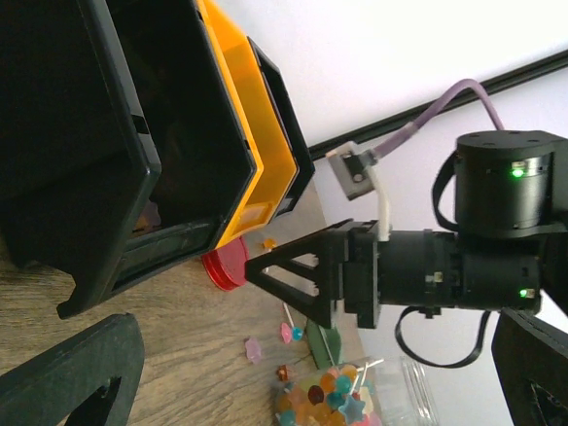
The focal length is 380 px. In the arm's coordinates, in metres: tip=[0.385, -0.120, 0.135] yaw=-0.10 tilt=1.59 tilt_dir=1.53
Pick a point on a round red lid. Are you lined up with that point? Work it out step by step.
Round red lid: pixel (224, 263)
Where the gripper would land, going straight down: left of the image
Gap right in the image ≈ 0.061 m
Gap up in the image ≈ 0.192 m
Image right, in the arm's axes = (cos(yaw), sin(yaw)) = (cos(-0.10), sin(-0.10)) = (0.995, -0.100)
Image up, in the arm's axes = (-sin(yaw), cos(yaw)) = (0.100, 0.995)
Move = gap right · image right + gap up · image up = 0.061 · (0.995, -0.100) + 0.192 · (0.100, 0.995) = (0.080, 0.185) m
Target = tip + move = (0.385, -0.120) + (0.080, 0.185) = (0.465, 0.065) m
Length of the move = √(0.080² + 0.185²) = 0.202 m
Lined up (within 0.02 m)? 0.202 ≥ 0.02, so no
